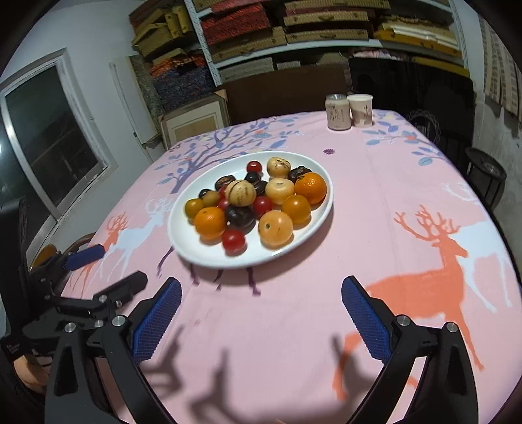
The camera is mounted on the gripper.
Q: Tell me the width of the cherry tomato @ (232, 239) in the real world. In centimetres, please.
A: 2.8
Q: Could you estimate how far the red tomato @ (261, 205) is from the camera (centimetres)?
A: 27.5
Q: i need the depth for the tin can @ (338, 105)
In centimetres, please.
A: 41.5
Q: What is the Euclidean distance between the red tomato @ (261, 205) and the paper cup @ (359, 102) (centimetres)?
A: 39.6
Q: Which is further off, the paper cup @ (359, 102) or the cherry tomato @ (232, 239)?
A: paper cup
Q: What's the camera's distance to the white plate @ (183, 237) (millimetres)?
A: 285
